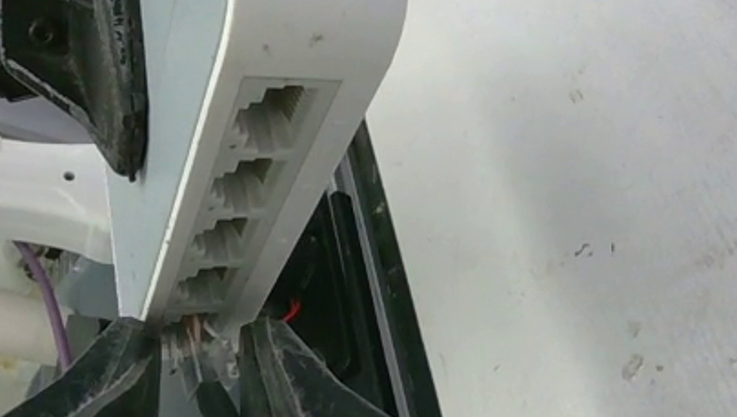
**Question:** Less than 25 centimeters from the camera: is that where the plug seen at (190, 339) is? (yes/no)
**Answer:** yes

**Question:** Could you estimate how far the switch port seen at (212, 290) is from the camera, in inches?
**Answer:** Around 5.5 inches.

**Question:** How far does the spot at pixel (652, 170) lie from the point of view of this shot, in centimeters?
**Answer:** About 38.5 centimeters from the camera.

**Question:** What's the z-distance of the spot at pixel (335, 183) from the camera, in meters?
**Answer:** 0.574 meters or so.

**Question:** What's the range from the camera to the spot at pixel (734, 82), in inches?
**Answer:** Maybe 14.5 inches.

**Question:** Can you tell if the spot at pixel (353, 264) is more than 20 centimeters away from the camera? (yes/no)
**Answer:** yes

